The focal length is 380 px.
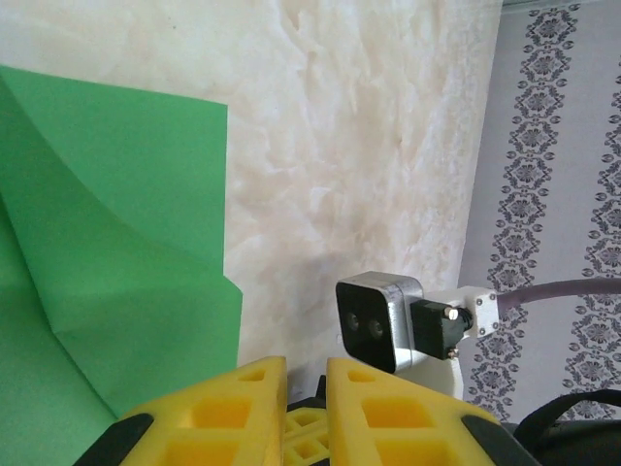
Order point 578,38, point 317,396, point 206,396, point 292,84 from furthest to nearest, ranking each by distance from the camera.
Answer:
point 578,38 > point 317,396 > point 292,84 > point 206,396

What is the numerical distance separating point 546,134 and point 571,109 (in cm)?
5.0

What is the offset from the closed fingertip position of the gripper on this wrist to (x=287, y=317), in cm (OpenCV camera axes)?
(-0.9, 0.7, 9.8)

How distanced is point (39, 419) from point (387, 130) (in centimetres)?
24.6

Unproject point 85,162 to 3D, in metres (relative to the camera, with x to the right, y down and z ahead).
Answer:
(-0.056, -0.019, 0.097)

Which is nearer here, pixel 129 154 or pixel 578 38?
pixel 129 154

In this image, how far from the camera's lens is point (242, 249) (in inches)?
6.09

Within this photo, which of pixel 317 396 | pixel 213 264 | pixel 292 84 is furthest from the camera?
pixel 317 396

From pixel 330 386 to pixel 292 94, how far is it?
12.9 cm

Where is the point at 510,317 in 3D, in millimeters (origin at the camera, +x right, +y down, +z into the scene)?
(347, 137, 636)

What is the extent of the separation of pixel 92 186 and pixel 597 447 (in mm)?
227

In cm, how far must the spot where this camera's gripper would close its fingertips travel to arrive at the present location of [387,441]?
3.7

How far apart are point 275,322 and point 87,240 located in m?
0.102

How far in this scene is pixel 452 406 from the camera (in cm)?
6.8

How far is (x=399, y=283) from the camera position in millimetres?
169

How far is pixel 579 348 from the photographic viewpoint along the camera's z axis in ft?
1.930

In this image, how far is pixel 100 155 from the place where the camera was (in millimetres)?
100

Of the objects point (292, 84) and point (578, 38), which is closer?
point (292, 84)

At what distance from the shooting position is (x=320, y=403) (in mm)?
187

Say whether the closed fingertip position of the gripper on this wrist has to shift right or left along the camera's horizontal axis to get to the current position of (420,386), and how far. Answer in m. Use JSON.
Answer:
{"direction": "right", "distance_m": 0.022}

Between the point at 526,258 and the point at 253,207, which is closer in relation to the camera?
the point at 253,207

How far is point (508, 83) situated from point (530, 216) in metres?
0.231

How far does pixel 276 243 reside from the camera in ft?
0.572

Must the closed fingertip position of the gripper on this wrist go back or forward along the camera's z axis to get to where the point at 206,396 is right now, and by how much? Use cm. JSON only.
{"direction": "back", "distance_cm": 2.2}

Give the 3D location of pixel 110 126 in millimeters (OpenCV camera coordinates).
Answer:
(-52, -29, 101)

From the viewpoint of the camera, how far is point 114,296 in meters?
0.109

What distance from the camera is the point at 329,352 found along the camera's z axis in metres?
0.241
